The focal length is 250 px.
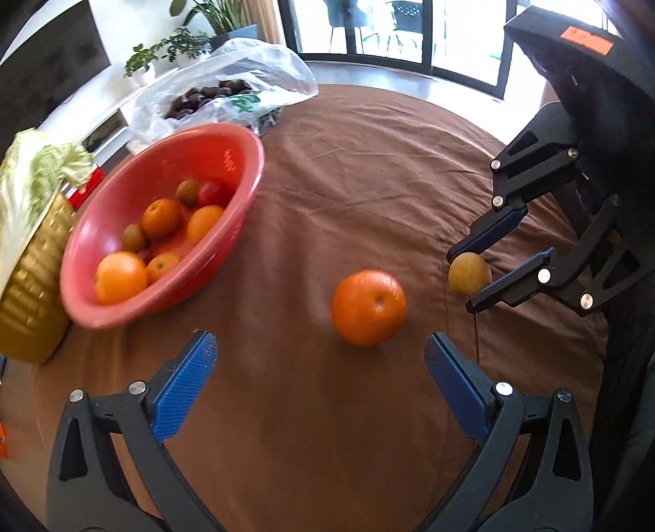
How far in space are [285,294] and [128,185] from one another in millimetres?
199

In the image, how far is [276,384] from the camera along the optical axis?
12.8 cm

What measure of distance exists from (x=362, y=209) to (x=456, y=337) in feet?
0.373

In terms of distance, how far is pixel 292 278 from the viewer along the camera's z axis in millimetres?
163

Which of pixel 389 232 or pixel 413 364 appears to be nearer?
pixel 413 364

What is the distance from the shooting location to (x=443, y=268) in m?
0.153

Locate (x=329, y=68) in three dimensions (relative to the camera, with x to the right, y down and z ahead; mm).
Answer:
(83, -1712, 1754)

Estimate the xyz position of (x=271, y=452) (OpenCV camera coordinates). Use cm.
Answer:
(-2.6, 10.2, 10.7)

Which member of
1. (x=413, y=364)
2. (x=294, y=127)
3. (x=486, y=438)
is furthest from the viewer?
(x=294, y=127)

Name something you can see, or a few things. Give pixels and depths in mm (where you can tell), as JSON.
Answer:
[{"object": "cabbage", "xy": [37, 164]}, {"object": "gold basket", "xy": [37, 278]}, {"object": "clear plastic bag", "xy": [246, 74]}, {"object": "small brown kiwi-like fruit", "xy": [470, 273], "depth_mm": 122}, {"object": "orange", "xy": [367, 307], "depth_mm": 115}, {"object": "red bowl", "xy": [242, 172]}]

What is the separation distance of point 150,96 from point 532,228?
1.569 feet

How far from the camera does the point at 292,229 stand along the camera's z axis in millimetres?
185

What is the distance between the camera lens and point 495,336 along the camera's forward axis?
0.124 m

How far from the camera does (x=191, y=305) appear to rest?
0.523ft

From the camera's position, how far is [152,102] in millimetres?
246

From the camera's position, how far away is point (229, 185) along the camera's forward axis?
0.649 feet

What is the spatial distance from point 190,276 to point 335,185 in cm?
14.2

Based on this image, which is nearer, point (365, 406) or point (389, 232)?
point (365, 406)
